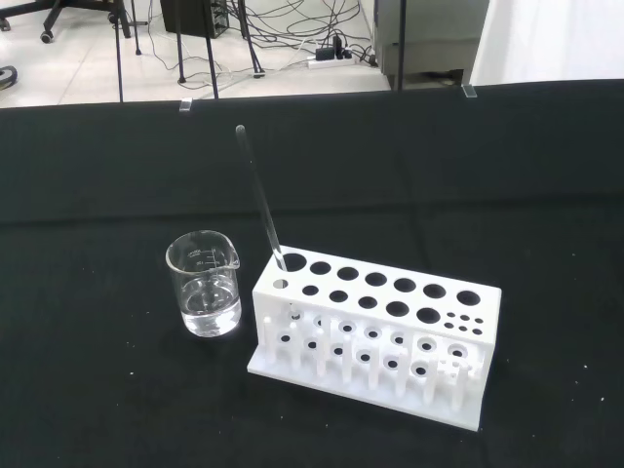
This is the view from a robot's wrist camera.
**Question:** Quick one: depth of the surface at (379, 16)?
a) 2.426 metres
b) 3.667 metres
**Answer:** a) 2.426 metres

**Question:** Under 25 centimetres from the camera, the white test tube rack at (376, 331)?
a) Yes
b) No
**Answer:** b) No

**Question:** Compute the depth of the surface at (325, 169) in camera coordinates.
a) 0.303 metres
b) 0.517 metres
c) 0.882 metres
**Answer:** c) 0.882 metres

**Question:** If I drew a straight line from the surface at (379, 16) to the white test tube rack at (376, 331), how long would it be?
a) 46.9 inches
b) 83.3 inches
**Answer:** b) 83.3 inches

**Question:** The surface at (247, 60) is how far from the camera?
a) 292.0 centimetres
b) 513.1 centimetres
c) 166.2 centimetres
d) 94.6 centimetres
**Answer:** a) 292.0 centimetres

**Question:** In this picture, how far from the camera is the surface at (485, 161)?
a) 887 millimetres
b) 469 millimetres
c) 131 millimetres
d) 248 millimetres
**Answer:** a) 887 millimetres

